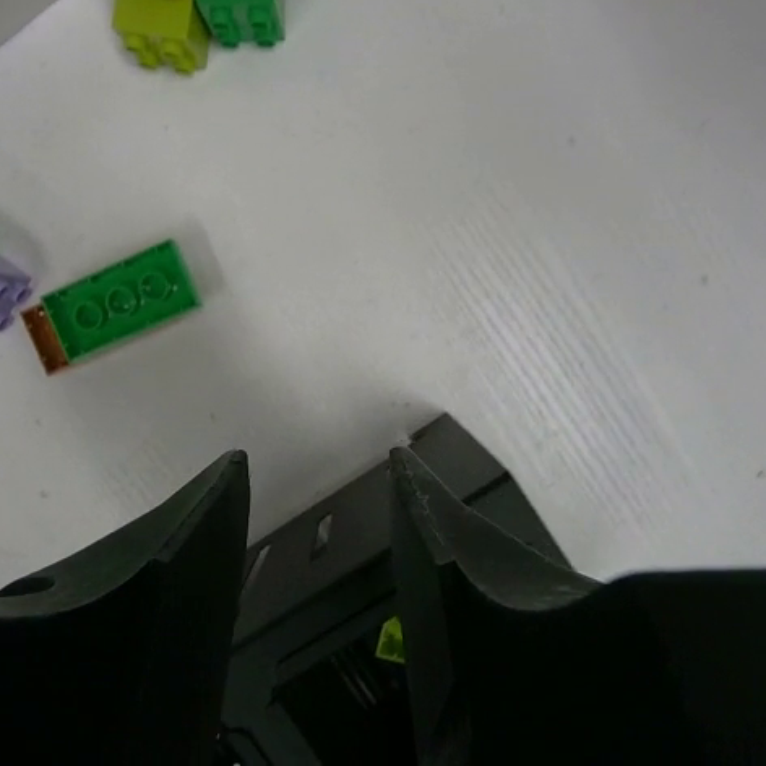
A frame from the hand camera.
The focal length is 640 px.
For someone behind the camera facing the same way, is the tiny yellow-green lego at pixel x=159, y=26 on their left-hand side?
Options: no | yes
yes
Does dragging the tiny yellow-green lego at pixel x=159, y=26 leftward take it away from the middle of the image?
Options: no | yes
yes
